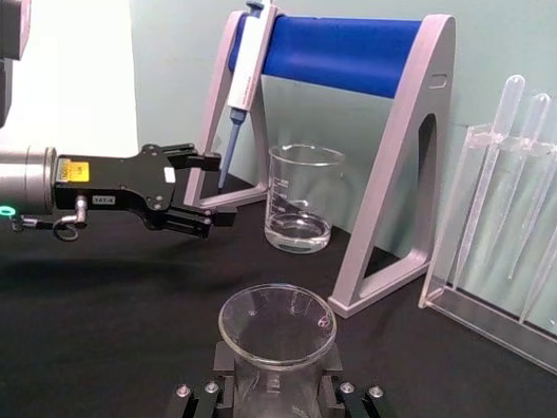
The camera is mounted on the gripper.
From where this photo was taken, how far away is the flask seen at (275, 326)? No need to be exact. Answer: Roughly 6 inches.
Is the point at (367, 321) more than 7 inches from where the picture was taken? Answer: Yes.
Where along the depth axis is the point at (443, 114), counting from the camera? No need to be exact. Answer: Around 16 inches.
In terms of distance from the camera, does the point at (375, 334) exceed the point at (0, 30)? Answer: Yes.
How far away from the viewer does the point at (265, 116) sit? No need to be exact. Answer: The point at (265, 116) sits about 24 inches away.
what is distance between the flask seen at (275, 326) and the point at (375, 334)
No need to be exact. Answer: Roughly 10 inches in a straight line.
